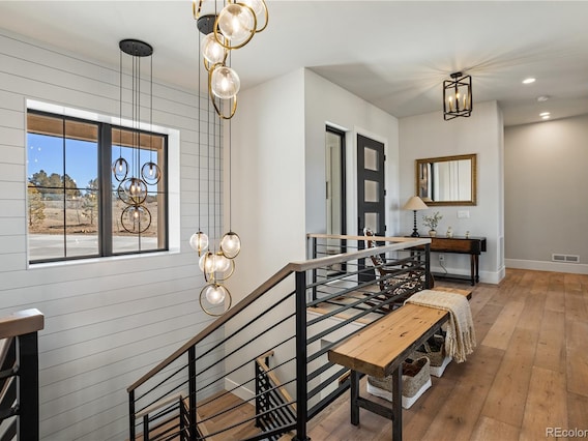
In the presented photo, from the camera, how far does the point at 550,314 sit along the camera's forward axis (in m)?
3.91

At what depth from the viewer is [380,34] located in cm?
310

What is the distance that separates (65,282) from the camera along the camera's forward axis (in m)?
3.16

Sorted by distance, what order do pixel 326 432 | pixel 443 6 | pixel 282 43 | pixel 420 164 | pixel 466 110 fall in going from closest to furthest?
pixel 326 432, pixel 443 6, pixel 282 43, pixel 466 110, pixel 420 164

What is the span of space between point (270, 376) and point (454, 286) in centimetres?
310

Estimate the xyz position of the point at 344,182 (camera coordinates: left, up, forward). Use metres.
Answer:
(-0.70, 0.54, 4.74)

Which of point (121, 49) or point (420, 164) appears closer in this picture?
point (121, 49)

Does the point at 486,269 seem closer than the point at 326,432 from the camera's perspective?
No

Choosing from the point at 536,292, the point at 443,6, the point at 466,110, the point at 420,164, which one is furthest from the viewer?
the point at 420,164

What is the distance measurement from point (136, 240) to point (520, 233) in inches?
275

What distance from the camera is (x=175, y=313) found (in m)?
4.04

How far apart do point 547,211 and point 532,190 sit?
46 cm

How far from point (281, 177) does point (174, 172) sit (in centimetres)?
136

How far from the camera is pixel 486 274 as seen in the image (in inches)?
216

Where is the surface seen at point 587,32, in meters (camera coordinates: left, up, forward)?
(-2.70, 1.73, 3.17)

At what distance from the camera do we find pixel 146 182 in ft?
12.4

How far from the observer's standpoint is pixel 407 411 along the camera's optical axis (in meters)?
2.06

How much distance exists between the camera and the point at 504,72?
4067mm

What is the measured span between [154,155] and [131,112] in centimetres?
61

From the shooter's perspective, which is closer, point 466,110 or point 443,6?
point 443,6

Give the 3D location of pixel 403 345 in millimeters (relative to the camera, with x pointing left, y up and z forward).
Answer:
(-592, -680, 1836)

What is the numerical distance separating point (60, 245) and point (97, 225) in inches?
16.3

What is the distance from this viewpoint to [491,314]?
392 centimetres
